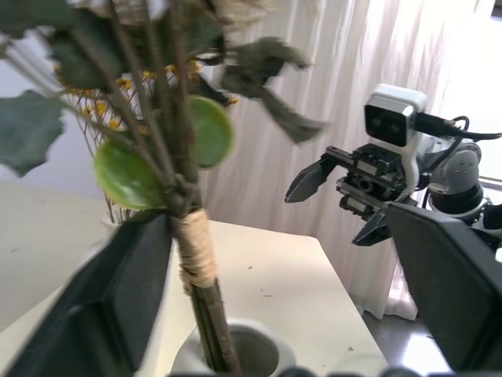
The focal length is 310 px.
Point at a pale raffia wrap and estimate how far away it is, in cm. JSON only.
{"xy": [198, 262], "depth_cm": 10.7}
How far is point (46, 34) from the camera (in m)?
0.081
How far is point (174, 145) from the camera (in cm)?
9.7
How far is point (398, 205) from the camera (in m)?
0.098
